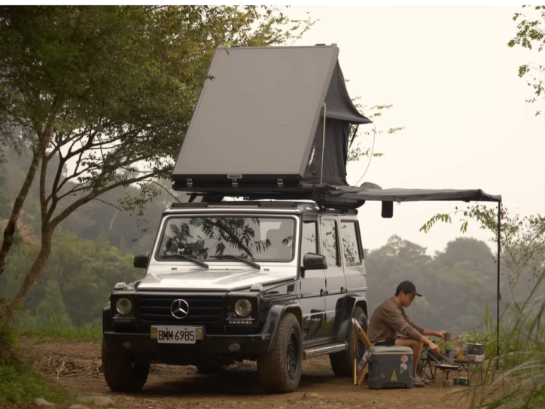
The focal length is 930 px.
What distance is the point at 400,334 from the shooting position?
12.3 metres

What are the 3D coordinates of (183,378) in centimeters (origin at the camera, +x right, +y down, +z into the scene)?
(-122, 239, 1273)

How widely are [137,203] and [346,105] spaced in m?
9.38

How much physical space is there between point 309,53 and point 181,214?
3363mm

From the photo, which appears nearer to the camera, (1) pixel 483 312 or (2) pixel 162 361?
(2) pixel 162 361

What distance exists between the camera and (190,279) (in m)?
10.4

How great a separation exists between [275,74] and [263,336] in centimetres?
456

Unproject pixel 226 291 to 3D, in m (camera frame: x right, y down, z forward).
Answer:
(-0.50, 0.95, 10.04)

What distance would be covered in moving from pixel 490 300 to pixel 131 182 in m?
60.1

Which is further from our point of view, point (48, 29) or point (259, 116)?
point (259, 116)

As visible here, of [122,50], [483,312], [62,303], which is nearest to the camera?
[122,50]

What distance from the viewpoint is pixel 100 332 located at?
18957 mm

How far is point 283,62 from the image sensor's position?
13335mm

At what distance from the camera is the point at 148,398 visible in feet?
33.9

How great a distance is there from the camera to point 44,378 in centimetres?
965

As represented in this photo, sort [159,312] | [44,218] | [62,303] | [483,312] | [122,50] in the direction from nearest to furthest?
[159,312]
[122,50]
[483,312]
[44,218]
[62,303]

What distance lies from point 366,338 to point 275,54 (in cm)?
443

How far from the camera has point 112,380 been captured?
1056 centimetres

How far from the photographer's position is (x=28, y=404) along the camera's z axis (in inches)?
324

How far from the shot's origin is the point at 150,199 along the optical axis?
2369 centimetres

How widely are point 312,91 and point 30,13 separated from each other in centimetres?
412

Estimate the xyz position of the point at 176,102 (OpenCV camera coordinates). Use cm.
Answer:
(-196, -207, 1889)

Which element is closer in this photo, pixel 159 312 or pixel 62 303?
pixel 159 312
